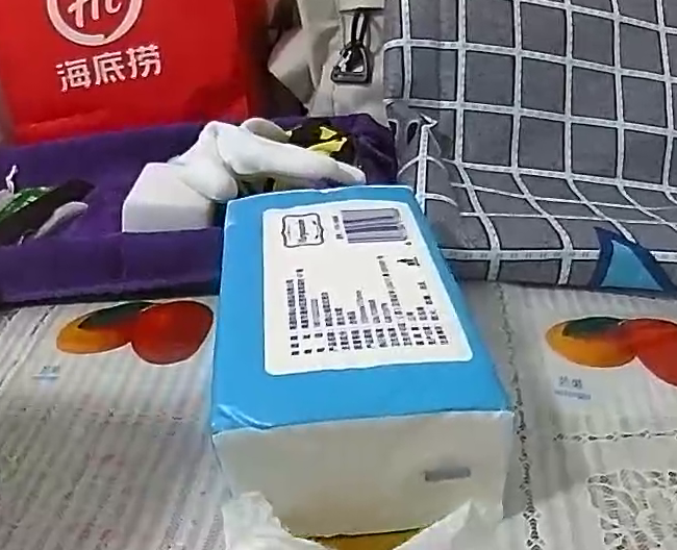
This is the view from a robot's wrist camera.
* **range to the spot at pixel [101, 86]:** 51.5 centimetres
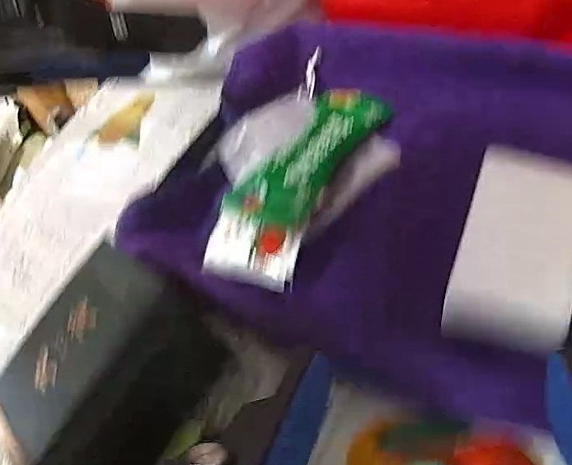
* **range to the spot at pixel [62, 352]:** 22.3 centimetres
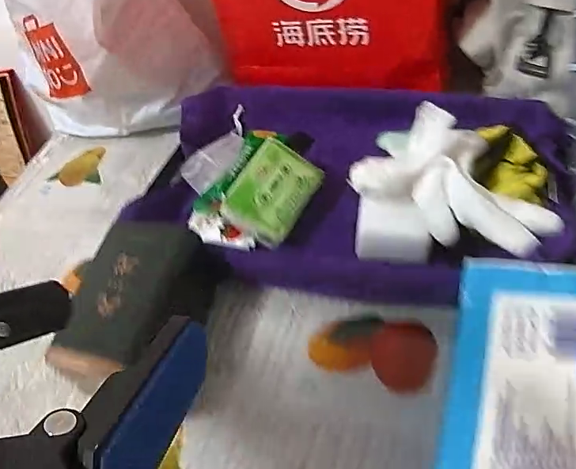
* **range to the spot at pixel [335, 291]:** 32.5 centimetres
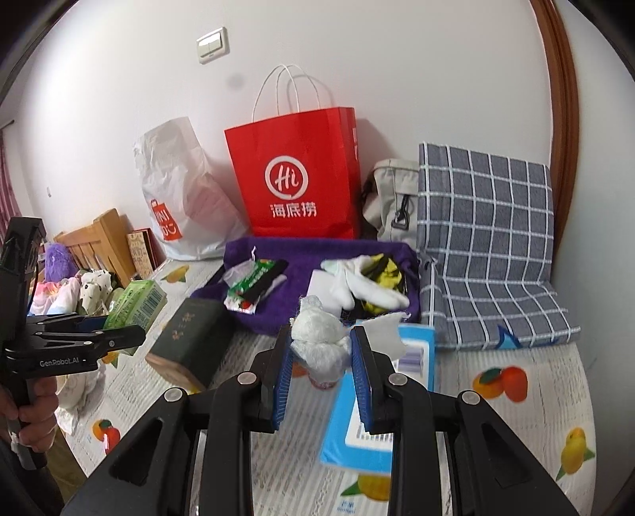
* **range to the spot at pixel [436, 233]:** 33.5 centimetres
